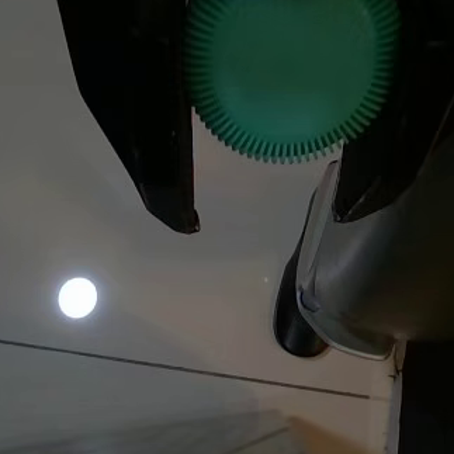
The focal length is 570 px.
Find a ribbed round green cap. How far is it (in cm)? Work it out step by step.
Location: (290, 28)
Opposite edges: (186, 56), (394, 56)
Size in pixels = 394 − 186 = 208 px
Actual size ≈ 2.7 cm
Depth = focal length × actual size ÷ size in pixels = 570 × 2.7 ÷ 208 = 7.4 cm
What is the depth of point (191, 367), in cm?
58.4
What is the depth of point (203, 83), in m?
0.078
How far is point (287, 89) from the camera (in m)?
0.078
